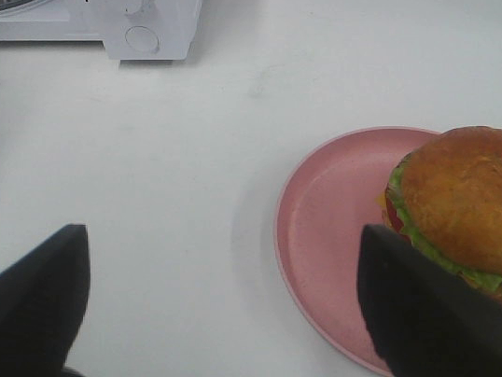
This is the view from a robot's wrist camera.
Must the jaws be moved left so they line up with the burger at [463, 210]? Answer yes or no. no
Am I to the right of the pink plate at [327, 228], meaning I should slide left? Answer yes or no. no
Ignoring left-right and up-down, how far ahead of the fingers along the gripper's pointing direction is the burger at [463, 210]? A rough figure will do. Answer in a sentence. In the pointing direction, the distance still to close between the jaws and the burger at [463, 210] is 132 millimeters.
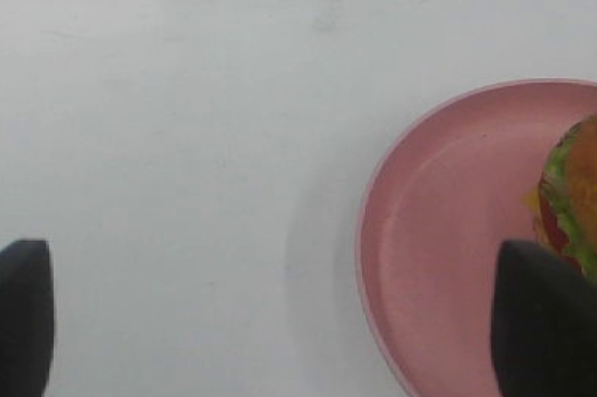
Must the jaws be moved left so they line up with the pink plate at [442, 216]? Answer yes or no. no
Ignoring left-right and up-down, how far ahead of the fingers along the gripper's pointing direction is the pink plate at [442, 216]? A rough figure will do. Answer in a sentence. In the pointing direction, the distance still to close between the jaws and the pink plate at [442, 216] is 240 millimeters.
